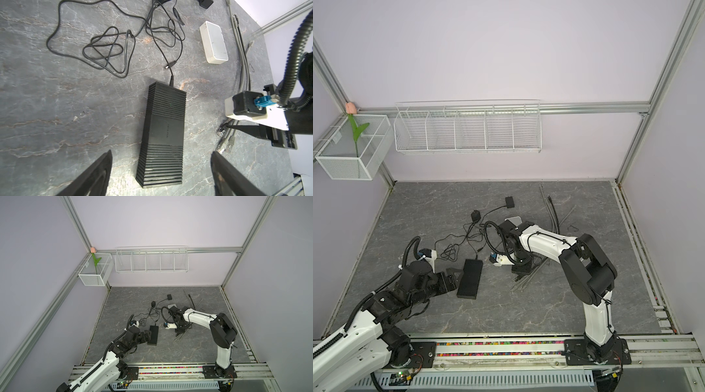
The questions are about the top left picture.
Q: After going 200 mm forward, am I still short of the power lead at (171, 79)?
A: No.
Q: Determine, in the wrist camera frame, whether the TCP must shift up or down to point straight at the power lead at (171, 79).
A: Up.
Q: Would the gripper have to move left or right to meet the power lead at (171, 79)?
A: Right.
